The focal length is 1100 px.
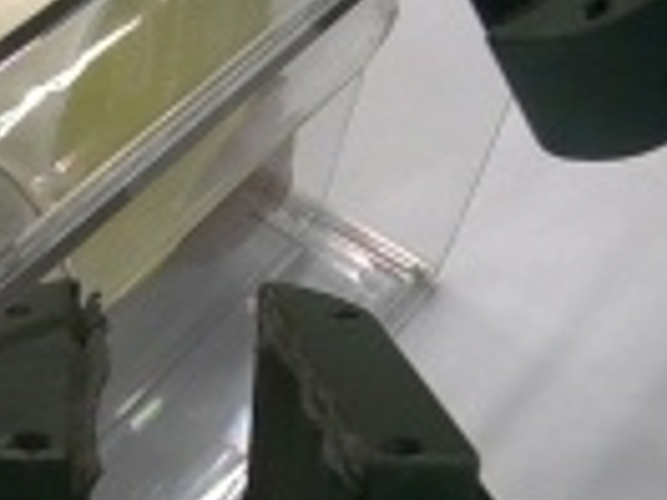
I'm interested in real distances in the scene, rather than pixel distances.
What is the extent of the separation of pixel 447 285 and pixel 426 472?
157mm

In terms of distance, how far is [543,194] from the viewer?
25.8cm

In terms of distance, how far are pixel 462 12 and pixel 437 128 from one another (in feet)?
0.08

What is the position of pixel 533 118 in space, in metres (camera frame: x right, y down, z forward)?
(0.023, -0.015, 0.143)

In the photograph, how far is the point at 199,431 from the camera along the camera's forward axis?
0.657 ft

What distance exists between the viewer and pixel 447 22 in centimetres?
19.5

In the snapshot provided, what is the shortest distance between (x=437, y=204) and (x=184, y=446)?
0.07 m

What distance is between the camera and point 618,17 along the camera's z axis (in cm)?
13.0

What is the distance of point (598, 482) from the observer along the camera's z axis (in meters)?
0.21

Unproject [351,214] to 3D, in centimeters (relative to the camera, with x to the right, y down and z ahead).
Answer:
(0.3, -0.7, 23.2)

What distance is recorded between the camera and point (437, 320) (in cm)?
22.9

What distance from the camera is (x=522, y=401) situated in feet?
0.72

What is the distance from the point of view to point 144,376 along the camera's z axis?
20.5 centimetres

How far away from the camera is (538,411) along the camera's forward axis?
21.8 centimetres

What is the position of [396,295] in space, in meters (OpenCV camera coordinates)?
(0.012, 0.010, 0.230)
